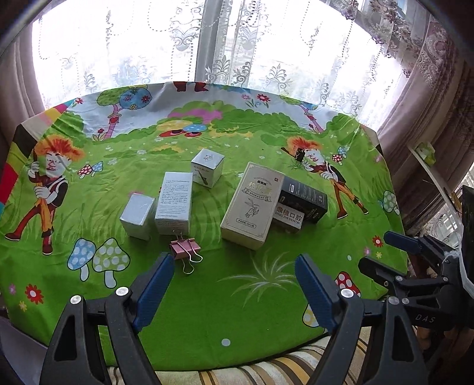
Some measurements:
I want to know how far the binder clip near column 183, row 249 is from the camera. (Unit: m) -> 0.196 metres
How wide is the small box near column 173, row 209 where the fingers would close on it (m)? -> 0.043 metres
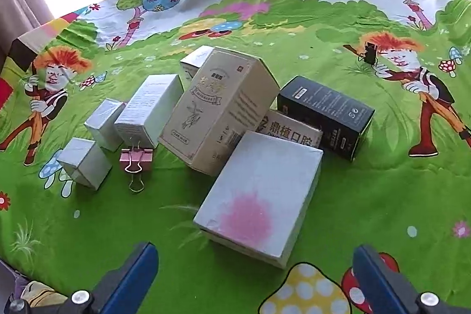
I want to know how far the black box near column 341, row 117 is from the camera. (Unit: m) -> 0.203 metres
How wide is the tan box near column 232, row 91 where the fingers would close on it (m)? -> 0.063 metres
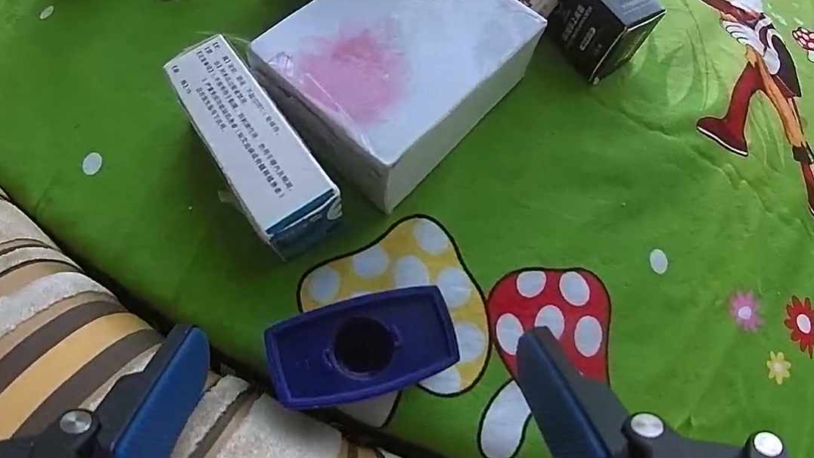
I want to know how far the black box near column 606, row 15 is from the camera. (Unit: m) -> 0.159 metres
